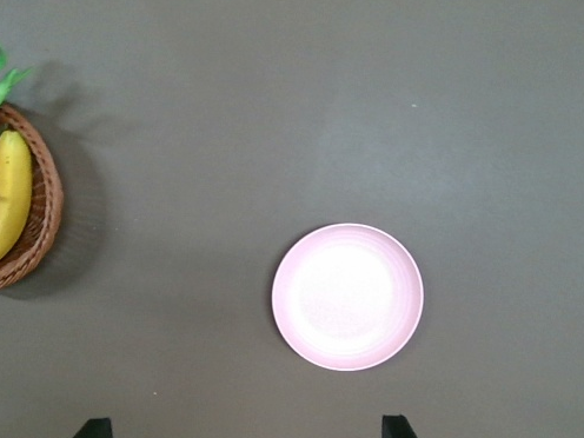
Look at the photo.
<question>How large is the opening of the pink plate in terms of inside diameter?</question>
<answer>0.183 m</answer>
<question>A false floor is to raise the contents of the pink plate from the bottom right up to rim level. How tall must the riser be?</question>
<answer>0.015 m</answer>
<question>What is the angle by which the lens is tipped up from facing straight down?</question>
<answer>3 deg</answer>
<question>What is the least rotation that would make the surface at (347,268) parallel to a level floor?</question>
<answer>3 deg</answer>
